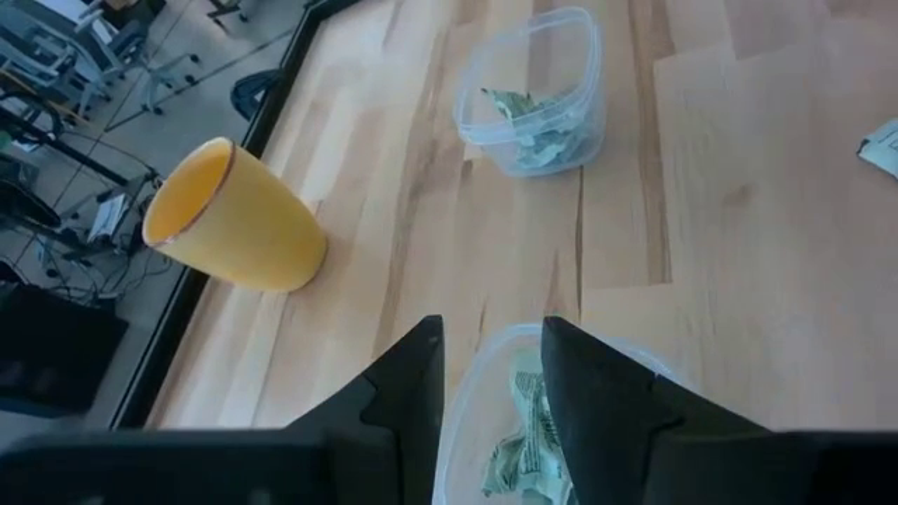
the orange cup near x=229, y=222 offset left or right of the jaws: 15.0 centimetres to the left.
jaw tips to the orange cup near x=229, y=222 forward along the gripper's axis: 17.6 centimetres.
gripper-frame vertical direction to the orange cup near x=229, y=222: Down.
